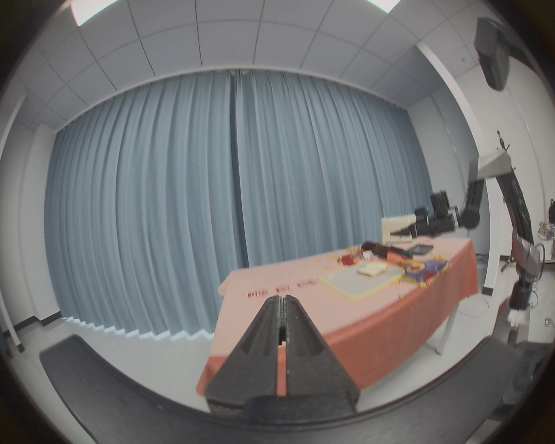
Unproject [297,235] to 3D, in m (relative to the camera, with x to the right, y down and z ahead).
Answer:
(0.189, 0.120, 1.341)

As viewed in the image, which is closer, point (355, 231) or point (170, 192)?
point (170, 192)

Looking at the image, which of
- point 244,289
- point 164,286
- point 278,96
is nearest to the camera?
point 244,289

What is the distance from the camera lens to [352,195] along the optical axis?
151.1cm

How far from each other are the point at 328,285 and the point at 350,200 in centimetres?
130.0

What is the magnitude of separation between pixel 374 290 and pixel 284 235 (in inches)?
39.78

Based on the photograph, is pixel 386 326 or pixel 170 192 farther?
pixel 170 192

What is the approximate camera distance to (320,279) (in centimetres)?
51.3

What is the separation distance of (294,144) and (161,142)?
1297 mm

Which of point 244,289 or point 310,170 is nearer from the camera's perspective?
point 244,289

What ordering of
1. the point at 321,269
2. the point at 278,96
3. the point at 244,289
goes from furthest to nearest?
the point at 278,96, the point at 321,269, the point at 244,289

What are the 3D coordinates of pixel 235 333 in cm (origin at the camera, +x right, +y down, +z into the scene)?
(-8.7, 23.8, 26.9)

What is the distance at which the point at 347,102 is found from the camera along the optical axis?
61.40 inches

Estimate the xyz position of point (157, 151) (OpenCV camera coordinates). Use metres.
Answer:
(-1.121, -0.660, 1.104)

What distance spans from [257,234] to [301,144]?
96.0 cm

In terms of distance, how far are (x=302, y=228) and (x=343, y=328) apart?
113.2 centimetres

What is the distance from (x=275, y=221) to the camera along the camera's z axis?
51.40 inches

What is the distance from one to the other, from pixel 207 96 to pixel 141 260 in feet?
5.715

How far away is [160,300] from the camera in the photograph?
107.3cm

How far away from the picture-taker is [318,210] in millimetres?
1398

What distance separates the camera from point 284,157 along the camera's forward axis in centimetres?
132.4

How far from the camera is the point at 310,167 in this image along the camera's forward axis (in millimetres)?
1398

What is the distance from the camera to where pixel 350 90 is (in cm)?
160.6
